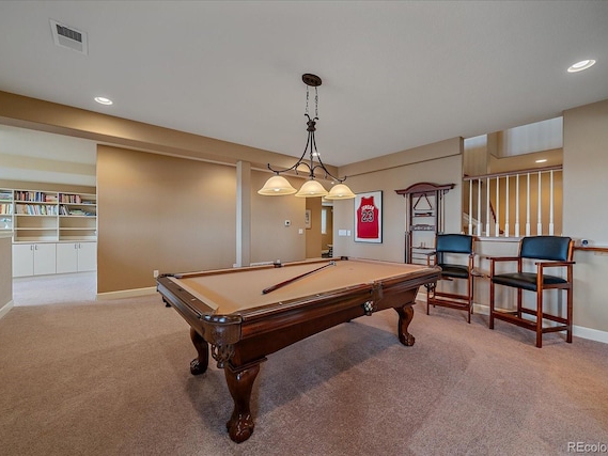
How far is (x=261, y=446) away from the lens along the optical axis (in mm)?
1361

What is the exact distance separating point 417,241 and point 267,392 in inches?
136

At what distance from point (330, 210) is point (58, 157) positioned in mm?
8328

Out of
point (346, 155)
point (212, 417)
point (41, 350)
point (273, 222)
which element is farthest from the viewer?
point (273, 222)

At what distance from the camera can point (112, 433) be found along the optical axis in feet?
4.65

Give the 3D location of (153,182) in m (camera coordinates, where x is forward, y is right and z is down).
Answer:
(4.35, -2.64, -0.80)

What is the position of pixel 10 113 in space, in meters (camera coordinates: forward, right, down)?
(2.45, -2.97, -1.15)

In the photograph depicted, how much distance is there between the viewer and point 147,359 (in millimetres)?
2228

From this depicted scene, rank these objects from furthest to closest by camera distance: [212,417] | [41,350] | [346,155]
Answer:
[346,155] > [41,350] > [212,417]

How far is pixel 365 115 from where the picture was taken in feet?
10.1

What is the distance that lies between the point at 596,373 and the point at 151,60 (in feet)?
14.5

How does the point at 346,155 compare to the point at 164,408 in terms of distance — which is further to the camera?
the point at 346,155

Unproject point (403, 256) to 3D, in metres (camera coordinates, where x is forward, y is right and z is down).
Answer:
(4.44, 1.69, 0.49)

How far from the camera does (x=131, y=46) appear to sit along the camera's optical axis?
6.14ft

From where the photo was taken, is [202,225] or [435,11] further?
[202,225]

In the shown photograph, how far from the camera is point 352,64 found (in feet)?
6.99

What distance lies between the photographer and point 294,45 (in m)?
1.89

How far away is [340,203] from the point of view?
18.5 ft

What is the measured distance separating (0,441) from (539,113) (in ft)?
17.6

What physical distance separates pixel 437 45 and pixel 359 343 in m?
2.65

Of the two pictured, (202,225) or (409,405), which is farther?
(202,225)

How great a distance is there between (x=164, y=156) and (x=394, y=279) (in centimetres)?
432

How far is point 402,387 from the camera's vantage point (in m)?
1.90
